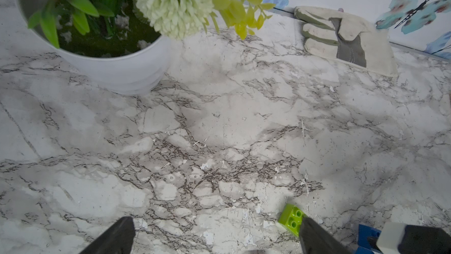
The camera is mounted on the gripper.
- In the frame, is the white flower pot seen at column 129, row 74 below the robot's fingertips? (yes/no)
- no
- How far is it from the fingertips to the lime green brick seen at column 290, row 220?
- 197 mm
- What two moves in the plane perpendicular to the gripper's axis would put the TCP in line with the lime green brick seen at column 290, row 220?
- right: 108 mm / down: 132 mm
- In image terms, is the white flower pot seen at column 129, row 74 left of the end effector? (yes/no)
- yes
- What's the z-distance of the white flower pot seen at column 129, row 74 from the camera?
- 169 mm
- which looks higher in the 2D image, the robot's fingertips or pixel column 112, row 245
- the robot's fingertips
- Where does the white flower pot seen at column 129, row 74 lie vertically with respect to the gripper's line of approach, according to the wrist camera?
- up: 56 mm
